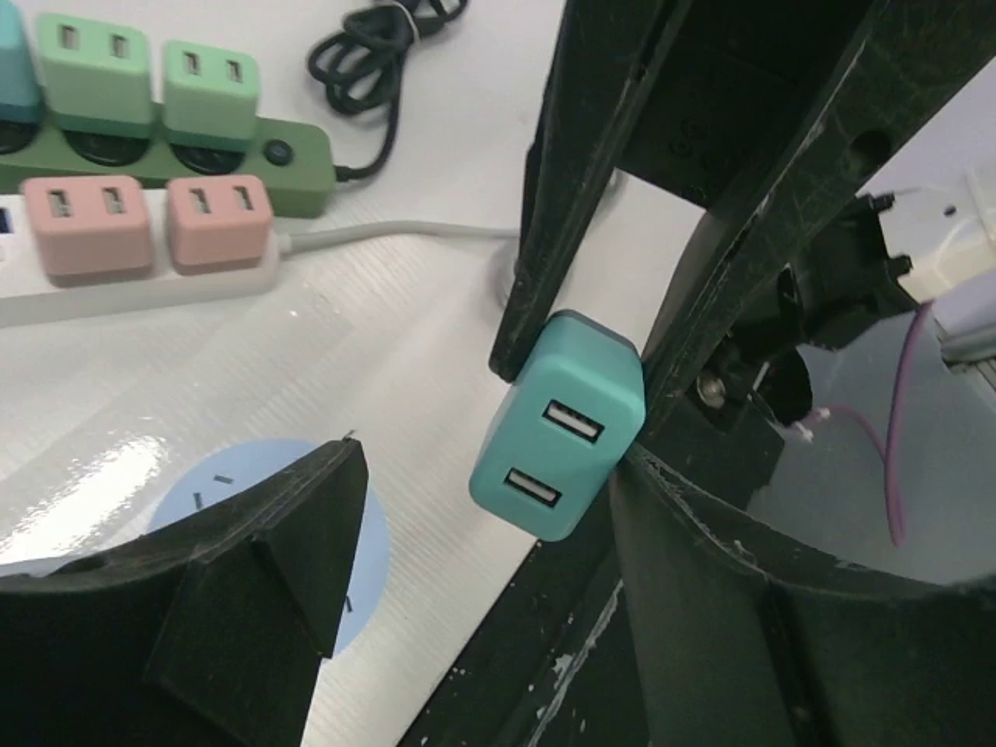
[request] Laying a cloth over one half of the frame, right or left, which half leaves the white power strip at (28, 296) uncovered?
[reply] right
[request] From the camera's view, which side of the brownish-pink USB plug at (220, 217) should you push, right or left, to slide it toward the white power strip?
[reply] right
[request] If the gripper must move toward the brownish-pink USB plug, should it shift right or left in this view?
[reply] left
